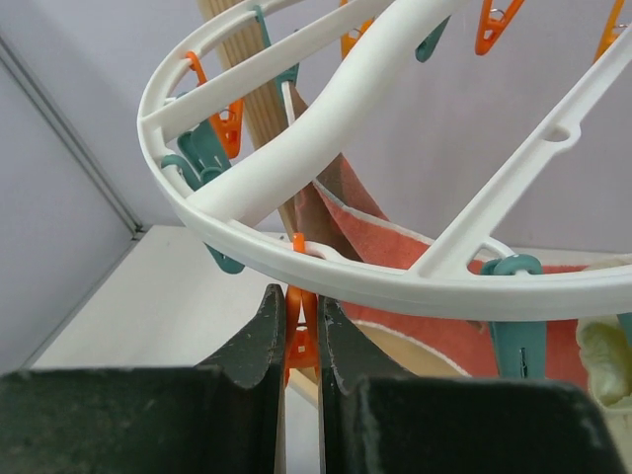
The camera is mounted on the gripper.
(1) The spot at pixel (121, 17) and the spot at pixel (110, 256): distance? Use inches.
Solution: 23.7
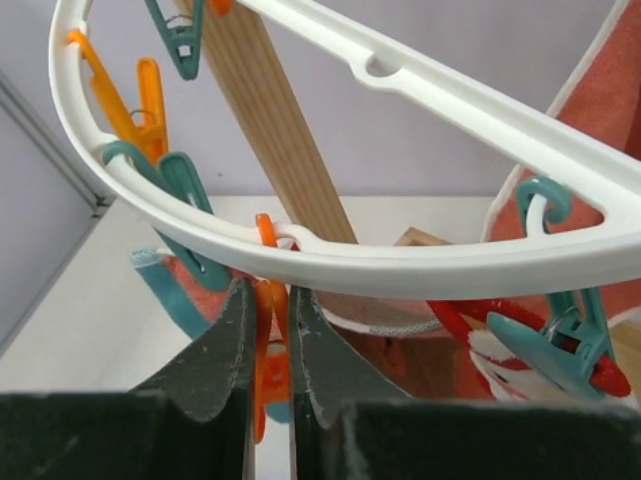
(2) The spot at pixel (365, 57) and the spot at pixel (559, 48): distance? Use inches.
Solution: 17.8
